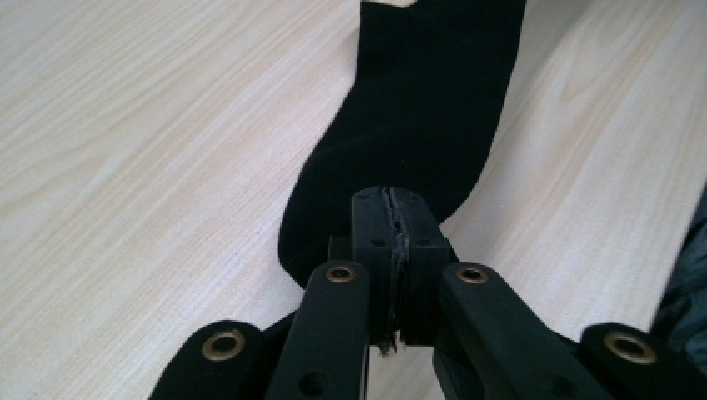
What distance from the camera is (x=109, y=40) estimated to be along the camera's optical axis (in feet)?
0.77

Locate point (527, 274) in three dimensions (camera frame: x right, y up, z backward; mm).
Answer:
(68, -29, -141)

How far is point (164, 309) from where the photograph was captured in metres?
0.14

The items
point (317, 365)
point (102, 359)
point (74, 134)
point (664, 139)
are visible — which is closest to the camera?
point (317, 365)

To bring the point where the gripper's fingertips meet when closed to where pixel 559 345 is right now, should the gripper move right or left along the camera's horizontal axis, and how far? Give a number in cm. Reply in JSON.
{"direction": "right", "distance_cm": 2.1}

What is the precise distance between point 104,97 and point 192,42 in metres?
0.06

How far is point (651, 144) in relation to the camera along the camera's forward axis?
6.48 inches

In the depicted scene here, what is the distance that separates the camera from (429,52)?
0.20 metres

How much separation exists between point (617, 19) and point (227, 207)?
23.9cm

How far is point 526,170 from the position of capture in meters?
0.16

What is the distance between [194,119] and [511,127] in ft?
0.54

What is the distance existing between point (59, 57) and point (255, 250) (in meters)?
0.20

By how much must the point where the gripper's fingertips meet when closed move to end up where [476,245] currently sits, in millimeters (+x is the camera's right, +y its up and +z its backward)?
(41, -11, -35)

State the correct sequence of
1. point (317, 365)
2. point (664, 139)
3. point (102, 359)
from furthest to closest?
point (664, 139) > point (102, 359) > point (317, 365)

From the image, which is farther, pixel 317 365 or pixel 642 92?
pixel 642 92

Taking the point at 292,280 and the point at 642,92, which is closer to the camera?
the point at 292,280

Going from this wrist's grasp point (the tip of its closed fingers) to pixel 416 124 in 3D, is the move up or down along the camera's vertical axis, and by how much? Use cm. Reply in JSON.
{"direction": "up", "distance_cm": 4.4}

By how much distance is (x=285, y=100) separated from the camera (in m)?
0.20

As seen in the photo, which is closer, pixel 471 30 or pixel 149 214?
pixel 149 214

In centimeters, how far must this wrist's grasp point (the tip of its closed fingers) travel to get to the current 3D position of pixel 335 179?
5.4

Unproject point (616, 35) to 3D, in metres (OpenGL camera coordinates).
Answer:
(0.146, 0.092, -0.199)

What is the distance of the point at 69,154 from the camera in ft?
0.62

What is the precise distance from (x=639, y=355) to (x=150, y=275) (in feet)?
0.53

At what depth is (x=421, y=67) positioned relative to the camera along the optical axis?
19.5cm

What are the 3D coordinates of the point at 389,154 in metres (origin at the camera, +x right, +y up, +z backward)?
(0.016, 0.021, -0.166)

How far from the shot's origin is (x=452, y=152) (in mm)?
166

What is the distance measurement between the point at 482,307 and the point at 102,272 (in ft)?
0.53
